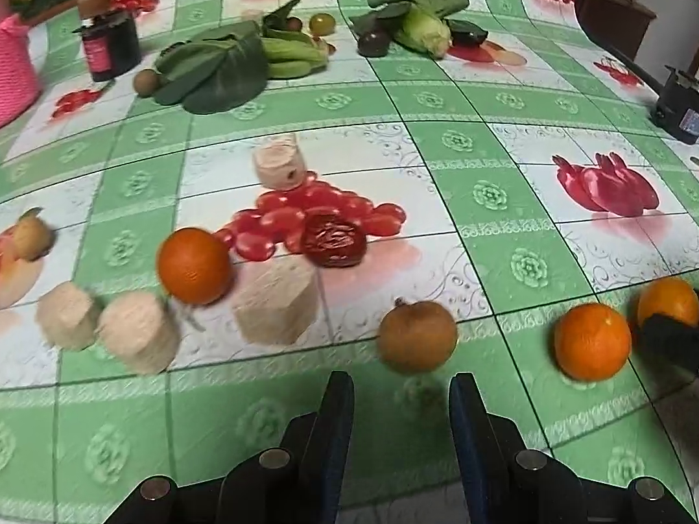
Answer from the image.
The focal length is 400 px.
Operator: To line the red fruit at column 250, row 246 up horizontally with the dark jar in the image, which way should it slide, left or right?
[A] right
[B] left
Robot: [B]
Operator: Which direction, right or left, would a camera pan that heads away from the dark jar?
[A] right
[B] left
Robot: [A]
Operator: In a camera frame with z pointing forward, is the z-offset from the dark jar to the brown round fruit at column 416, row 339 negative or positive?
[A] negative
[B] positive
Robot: [A]
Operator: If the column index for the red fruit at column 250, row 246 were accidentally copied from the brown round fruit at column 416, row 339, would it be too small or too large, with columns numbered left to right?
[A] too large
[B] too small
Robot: [A]
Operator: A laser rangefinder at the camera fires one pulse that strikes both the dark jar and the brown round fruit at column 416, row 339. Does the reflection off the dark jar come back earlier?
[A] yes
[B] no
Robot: [B]
